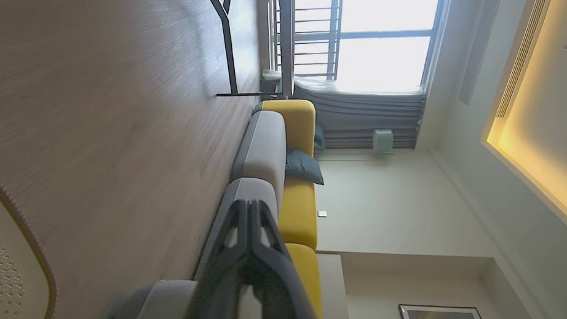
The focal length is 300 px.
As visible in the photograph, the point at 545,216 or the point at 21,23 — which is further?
the point at 545,216

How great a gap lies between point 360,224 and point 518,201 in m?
1.317

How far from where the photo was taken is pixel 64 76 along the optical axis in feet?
1.980

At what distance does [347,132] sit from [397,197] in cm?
111.0

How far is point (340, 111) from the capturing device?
379.6cm

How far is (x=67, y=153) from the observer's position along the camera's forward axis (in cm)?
61.1

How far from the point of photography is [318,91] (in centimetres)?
367.9

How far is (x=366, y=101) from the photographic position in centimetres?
372.6

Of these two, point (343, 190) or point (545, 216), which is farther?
point (343, 190)

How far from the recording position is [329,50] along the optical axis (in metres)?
3.686

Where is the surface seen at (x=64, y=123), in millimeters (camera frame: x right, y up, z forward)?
(-468, 79, 603)

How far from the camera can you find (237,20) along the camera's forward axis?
7.318ft

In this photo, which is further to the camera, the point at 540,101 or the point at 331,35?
the point at 331,35

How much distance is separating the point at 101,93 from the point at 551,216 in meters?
2.992

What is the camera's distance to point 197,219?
1409mm

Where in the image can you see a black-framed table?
[248,25]

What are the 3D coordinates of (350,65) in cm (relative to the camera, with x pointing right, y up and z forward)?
(79.8, 114.1, 375.9)

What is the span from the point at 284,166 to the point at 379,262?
3.795ft
